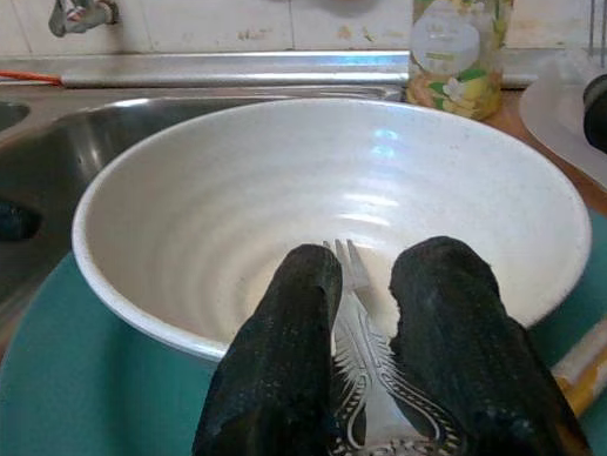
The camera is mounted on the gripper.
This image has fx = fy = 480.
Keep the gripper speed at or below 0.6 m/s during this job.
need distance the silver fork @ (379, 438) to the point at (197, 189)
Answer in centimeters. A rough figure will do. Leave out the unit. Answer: 16
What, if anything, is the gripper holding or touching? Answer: A silver fork with a decorated handle.
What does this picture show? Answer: A gripper with a fork between its dark fingers is over a white bowl beside a kitchen sink.
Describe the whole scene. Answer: A large white bowl sits on a green surface next to a metal sink, with two dark gripper fingers and a patterned metal fork in front of it. Behind the bowl there is a bottle with a yellow and green floral design, and a tap is mounted on the tiled wall. Part of a white item with something black on it can be seen on the right.
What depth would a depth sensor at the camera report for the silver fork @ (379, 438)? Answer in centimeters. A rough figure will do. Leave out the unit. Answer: 6
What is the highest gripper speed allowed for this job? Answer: The highest gripper speed allowed is 0.6 m/s.
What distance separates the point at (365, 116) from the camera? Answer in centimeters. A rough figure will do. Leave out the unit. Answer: 22
